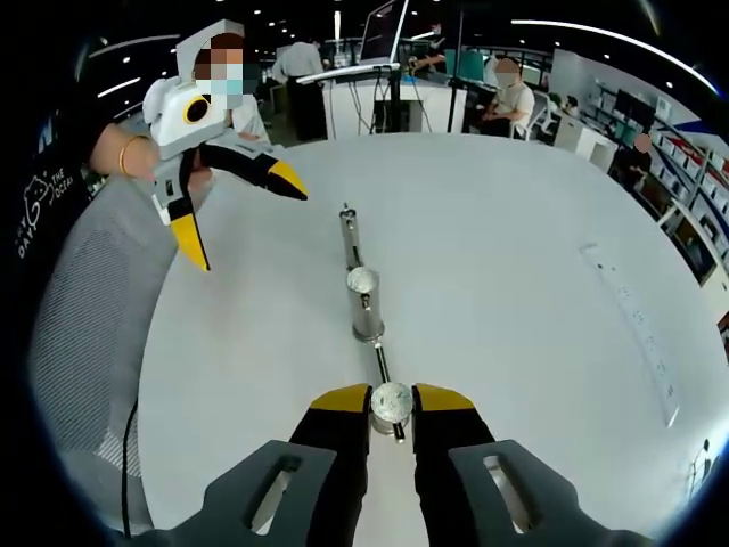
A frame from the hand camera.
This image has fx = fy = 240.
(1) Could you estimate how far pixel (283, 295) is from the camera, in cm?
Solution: 21.5 centimetres
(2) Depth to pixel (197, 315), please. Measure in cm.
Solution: 19.9 centimetres
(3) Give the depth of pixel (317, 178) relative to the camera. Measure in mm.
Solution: 362 millimetres
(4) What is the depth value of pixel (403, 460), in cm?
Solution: 12.7 centimetres
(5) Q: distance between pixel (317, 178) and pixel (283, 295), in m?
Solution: 0.232 metres
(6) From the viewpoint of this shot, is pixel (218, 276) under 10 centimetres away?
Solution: no
